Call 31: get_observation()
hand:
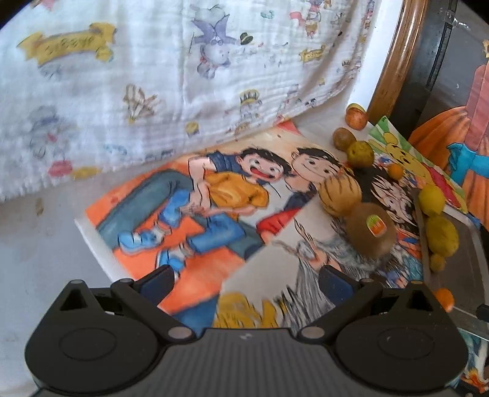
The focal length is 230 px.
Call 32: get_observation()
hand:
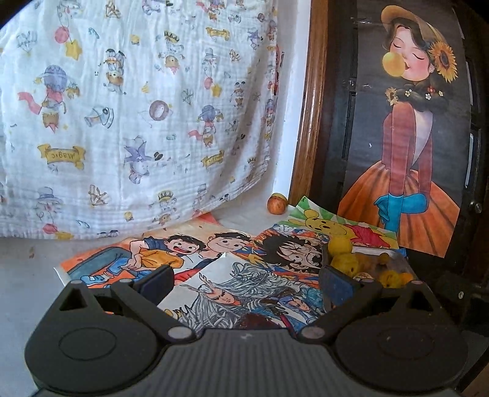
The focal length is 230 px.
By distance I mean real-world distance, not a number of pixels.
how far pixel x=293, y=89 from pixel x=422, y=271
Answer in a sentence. Pixel x=422, y=271 lies at a distance from pixel x=293, y=89 of about 97.7 centimeters.
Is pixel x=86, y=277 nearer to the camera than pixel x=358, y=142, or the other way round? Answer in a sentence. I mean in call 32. Of pixel x=358, y=142 and pixel x=86, y=277, the shallower in depth is pixel x=86, y=277.
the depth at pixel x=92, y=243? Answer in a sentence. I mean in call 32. Pixel x=92, y=243 sits 29.9 centimeters from the camera.
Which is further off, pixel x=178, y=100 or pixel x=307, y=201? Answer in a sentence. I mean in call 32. Checking pixel x=178, y=100 against pixel x=307, y=201, the farther from the camera turns out to be pixel x=307, y=201.
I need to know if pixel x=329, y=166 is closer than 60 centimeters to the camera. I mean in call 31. Yes.
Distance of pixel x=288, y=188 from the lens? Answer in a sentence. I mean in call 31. Seen from the camera, pixel x=288, y=188 lies at a depth of 28.3 centimeters.
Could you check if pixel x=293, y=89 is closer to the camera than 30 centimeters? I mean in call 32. No.
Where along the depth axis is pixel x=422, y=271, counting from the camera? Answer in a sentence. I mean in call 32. The depth of pixel x=422, y=271 is 78.6 centimeters.
